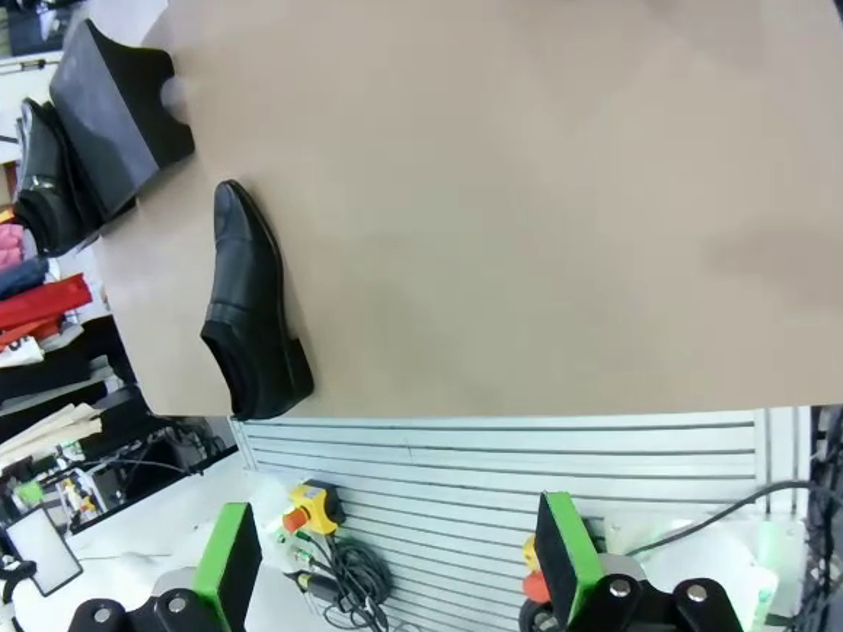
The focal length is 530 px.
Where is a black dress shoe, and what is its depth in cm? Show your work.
Pixel: (264, 366)
Endpoints: (214, 195), (272, 417)
Size in the image = sqrt((272 - 214)**2 + (417 - 195)**2) = 229 px
Actual size ~ 26.4 cm
Distance from the camera = focal length * actual size / size in the image = 530 * 26.4 / 229 = 61.1 cm
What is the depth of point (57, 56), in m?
2.617
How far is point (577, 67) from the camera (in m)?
0.306
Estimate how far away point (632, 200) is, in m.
0.318
